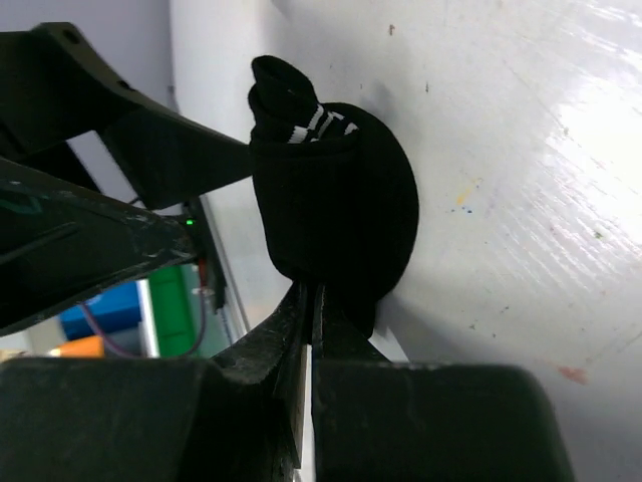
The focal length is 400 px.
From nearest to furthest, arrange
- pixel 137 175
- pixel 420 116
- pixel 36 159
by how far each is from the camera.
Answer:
pixel 420 116, pixel 36 159, pixel 137 175

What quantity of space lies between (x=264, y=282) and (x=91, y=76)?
6.42 inches

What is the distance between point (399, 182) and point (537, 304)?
0.175ft

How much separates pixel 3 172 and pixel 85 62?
0.317 ft

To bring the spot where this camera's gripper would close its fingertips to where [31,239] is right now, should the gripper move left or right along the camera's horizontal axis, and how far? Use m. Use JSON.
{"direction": "left", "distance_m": 0.093}

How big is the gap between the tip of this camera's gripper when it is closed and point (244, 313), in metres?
0.232

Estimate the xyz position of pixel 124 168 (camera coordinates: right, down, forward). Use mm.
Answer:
(-108, -37, 207)

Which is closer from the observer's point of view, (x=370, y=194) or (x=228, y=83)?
(x=370, y=194)

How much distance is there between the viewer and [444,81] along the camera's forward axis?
101 mm

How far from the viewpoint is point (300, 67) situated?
17.8 cm

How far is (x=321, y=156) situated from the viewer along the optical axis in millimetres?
119

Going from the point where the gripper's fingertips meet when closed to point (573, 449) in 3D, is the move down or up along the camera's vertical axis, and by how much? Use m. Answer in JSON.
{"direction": "down", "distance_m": 0.027}

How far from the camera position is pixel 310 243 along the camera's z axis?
0.435 feet

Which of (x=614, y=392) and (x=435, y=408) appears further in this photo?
(x=614, y=392)

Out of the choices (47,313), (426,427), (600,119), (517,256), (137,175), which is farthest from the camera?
(137,175)

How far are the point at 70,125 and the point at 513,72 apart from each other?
20.2cm

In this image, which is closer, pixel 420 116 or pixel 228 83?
pixel 420 116

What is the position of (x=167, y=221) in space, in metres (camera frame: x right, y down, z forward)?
(-0.052, -0.006, 0.127)

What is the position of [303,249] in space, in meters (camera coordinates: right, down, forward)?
(-0.009, 0.004, 0.134)

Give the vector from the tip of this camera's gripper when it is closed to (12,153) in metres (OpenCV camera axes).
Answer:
(-0.130, -0.055, 0.018)

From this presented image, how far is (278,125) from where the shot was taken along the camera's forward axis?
0.120 meters

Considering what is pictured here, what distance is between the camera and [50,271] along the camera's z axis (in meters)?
0.134

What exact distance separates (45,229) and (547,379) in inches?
5.90

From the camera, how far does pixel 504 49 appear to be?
8.4cm

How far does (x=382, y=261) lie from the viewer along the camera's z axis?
13.6 centimetres

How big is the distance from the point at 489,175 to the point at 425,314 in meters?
0.049

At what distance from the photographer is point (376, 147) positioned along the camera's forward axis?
12.5 centimetres
